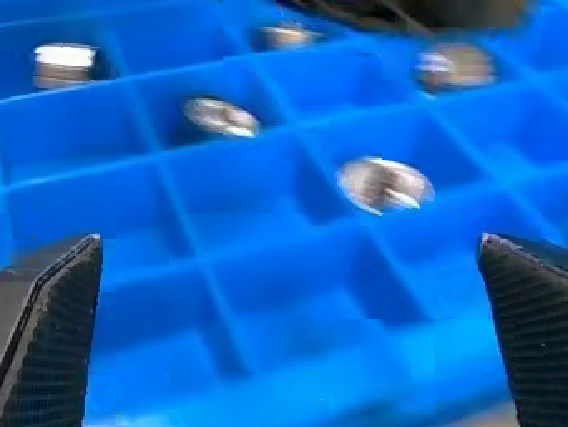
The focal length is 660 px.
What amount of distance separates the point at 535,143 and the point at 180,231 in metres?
0.152

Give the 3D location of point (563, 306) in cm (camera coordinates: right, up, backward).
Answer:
(3.4, -1.1, -8.5)

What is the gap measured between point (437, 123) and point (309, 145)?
5.1 cm

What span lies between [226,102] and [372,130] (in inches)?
2.33

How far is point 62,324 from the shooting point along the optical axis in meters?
0.081

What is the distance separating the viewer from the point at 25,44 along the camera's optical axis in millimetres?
264

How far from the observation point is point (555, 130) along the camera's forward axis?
0.264m

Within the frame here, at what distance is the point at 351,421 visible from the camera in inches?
6.02

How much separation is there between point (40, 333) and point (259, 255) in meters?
0.132

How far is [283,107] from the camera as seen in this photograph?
0.837 feet

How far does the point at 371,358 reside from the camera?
15.1 centimetres

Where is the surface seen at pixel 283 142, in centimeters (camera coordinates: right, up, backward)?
(-0.1, 2.6, -23.8)

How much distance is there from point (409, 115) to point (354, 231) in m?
0.068

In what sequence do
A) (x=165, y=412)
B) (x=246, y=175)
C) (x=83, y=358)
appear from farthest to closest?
(x=246, y=175) > (x=165, y=412) > (x=83, y=358)

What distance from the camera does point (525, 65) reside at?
1.036 feet

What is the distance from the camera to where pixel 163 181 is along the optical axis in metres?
0.218

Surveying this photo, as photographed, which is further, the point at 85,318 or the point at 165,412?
the point at 165,412

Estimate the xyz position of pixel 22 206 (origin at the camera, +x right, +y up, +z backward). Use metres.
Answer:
(-0.085, 0.002, -0.205)

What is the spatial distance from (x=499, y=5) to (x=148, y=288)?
0.388ft

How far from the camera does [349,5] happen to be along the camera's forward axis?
0.130 metres

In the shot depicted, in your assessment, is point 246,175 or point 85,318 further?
point 246,175

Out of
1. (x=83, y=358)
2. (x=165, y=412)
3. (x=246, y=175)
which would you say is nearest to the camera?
(x=83, y=358)

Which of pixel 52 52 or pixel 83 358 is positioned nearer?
pixel 83 358
